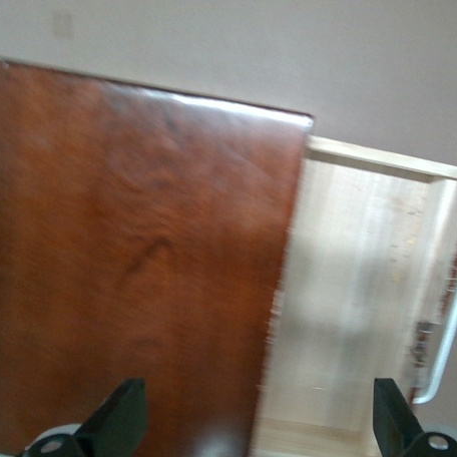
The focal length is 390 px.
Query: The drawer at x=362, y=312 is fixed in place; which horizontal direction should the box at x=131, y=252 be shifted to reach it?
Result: Right.
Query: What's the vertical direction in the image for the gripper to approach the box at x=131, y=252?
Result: Up.
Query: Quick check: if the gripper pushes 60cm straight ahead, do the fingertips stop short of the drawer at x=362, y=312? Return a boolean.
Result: False
